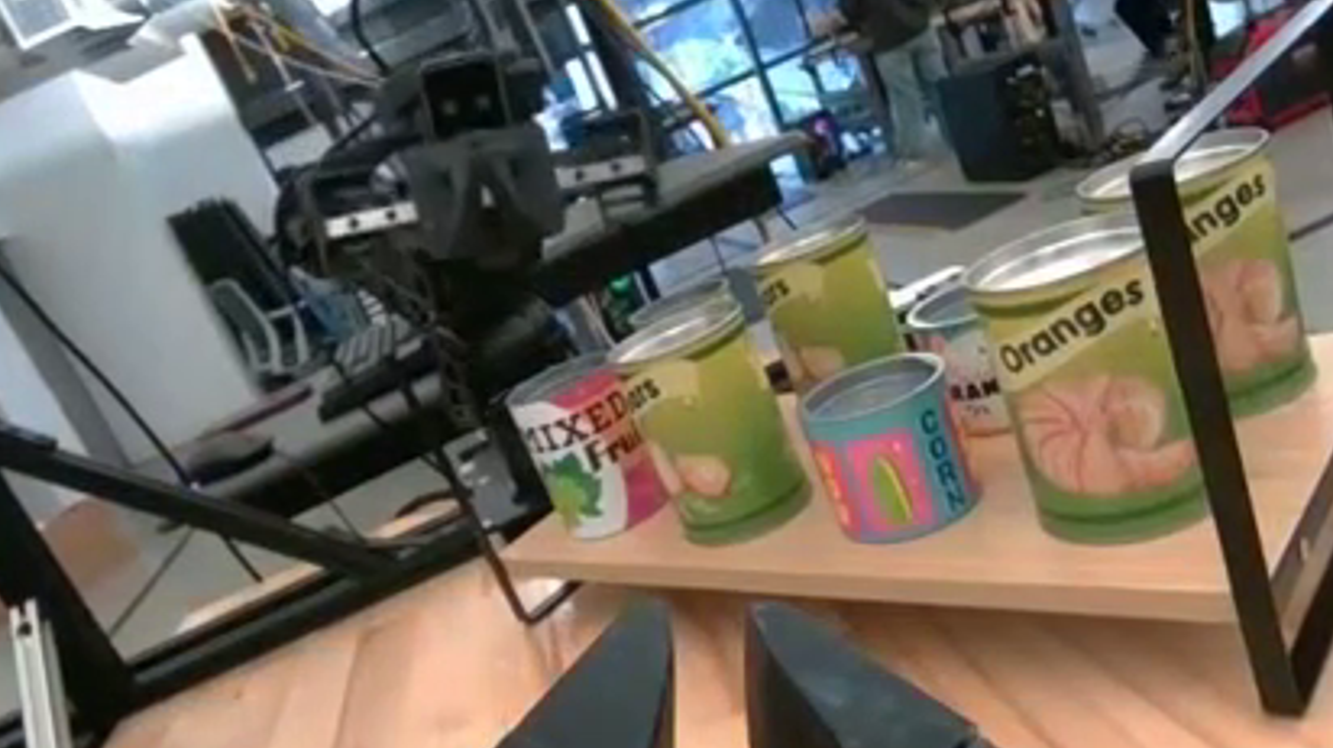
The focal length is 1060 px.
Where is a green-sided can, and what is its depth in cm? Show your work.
Location: (687, 367)
Edge pixels: (656, 449), (772, 399)
Size in pixels = sqrt((772 - 656)^2 + (449 - 399)^2) = 126 px
Physical size: about 5.9 cm
Distance = focal length * physical size / size in pixels = 1060 * 5.9 / 126 = 49.6 cm
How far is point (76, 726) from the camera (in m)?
0.745
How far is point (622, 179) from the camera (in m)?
0.563
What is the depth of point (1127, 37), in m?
4.794
